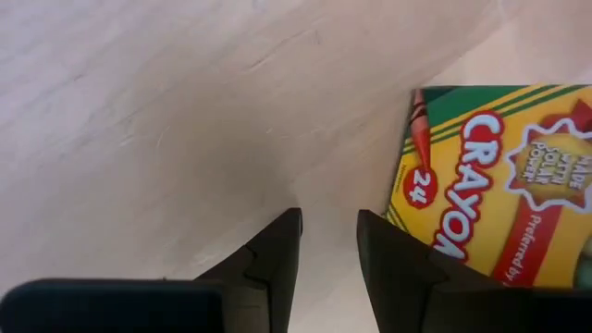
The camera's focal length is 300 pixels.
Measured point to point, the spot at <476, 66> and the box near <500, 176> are 2.1 inches apart.
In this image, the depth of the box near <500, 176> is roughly 3.4 inches.
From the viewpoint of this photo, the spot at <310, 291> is 4.7 inches away.
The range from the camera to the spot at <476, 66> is 4.6 inches.
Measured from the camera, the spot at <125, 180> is 3.4 inches away.
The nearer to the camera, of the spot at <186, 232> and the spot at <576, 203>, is the spot at <576, 203>.
